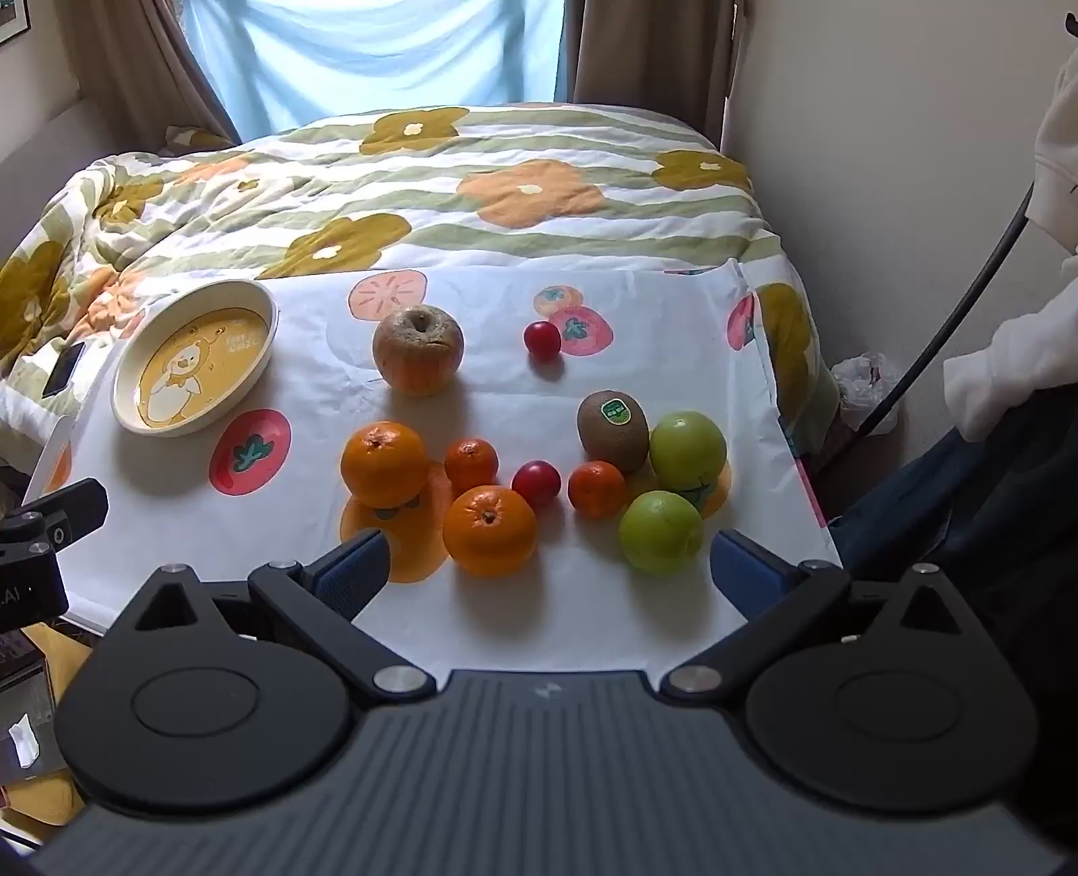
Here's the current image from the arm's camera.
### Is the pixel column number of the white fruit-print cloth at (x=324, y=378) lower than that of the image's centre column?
Yes.

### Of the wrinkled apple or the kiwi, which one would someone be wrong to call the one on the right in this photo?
The wrinkled apple.

